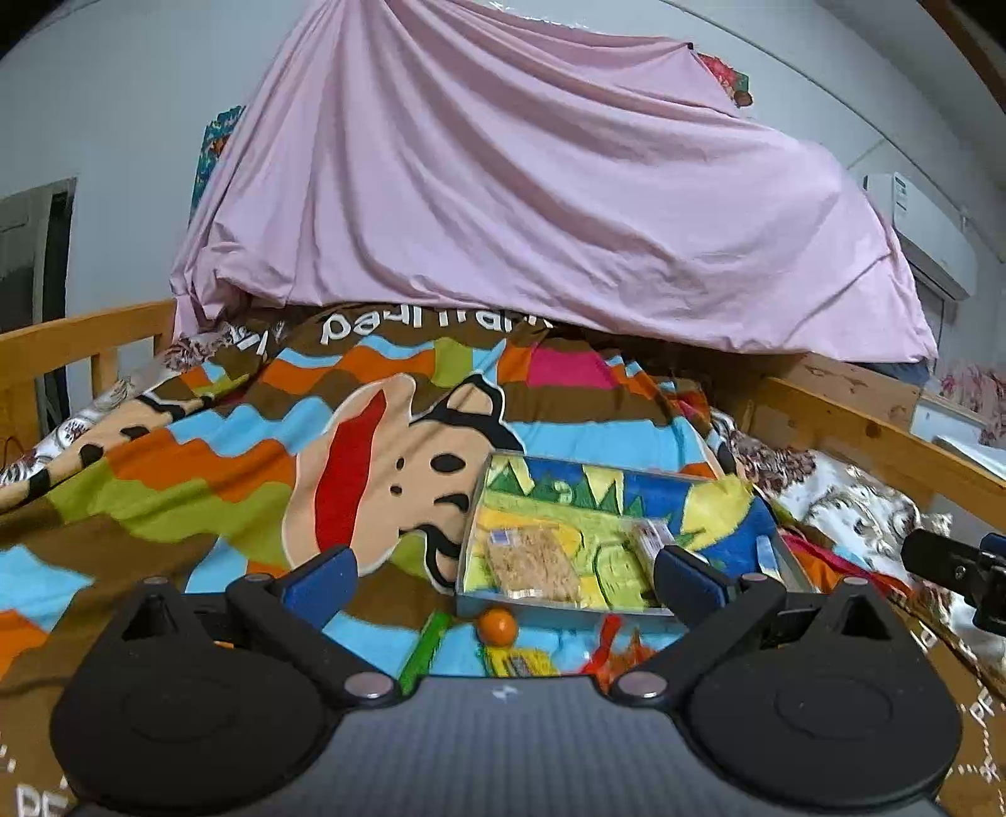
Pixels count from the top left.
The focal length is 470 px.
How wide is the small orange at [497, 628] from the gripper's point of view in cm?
3.3

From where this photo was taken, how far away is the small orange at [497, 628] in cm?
34.1

